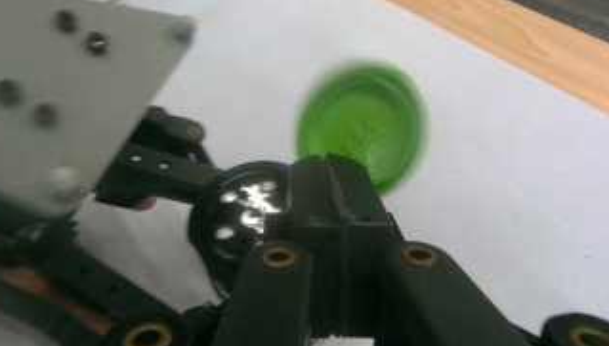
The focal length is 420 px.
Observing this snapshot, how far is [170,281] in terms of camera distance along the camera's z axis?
0.710ft

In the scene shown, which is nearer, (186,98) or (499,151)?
(499,151)

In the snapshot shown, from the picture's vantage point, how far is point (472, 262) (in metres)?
0.22

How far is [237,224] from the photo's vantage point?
12.0 cm

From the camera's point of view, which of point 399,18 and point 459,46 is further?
point 399,18

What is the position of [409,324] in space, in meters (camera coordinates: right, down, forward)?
(0.018, 0.027, 0.075)

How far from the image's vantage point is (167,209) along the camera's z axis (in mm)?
243

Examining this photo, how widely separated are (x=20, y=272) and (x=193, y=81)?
0.24 m

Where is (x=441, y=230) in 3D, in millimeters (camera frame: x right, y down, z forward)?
(74, 31, 228)

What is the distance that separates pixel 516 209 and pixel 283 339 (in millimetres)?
207

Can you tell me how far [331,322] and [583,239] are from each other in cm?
18.8

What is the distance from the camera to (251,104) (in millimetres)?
291

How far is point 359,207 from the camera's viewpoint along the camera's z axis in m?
0.10

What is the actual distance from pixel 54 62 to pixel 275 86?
238 mm

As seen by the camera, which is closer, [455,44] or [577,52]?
[455,44]

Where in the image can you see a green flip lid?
(365,125)

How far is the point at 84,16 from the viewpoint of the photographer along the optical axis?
0.240 ft

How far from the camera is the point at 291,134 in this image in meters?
0.27
